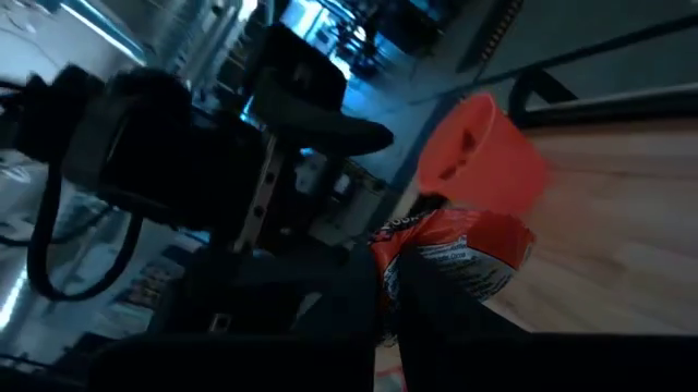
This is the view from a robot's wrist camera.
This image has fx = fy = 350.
Q: From where this photo was taken, how far away is the wrapper located at <464, 256>?
(1) 0.11 m
(2) 0.16 m
A: 1
Q: What depth would a depth sensor at the camera report for the spot at pixel <461, 27>?
(1) 6.18 m
(2) 3.80 m
(3) 2.33 m
A: 2
Q: Depth estimate for the spot at pixel <591, 327>, please.
(1) 0.32 m
(2) 0.19 m
A: 1
Q: Along the viewing direction, how far away is the spot at pixel <461, 231>?
(1) 0.05 m
(2) 0.11 m
A: 2
